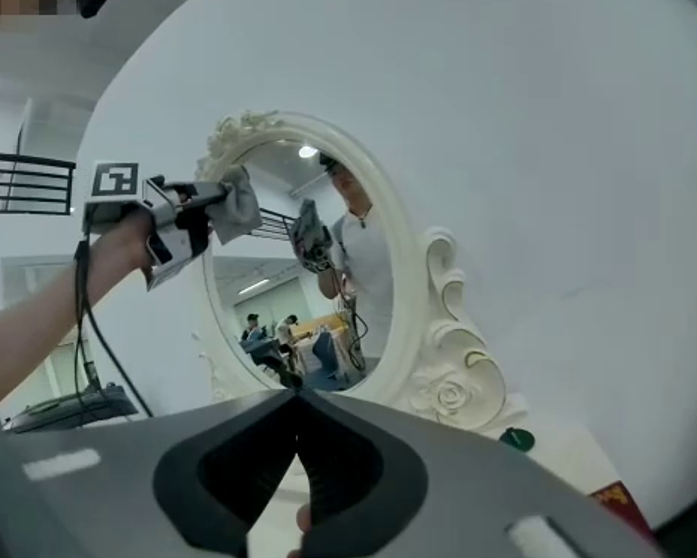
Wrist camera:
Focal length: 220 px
I want to know how far point (465,220) is from the camera.

32.6 cm.

Between point (495,404) and point (488,368), what's the distance?

6.3 cm.

What's the length of the vector from point (465,220) to point (326,145)?

25.4 cm.

What's the depth of point (450,273) in this frame?

32.5 cm.

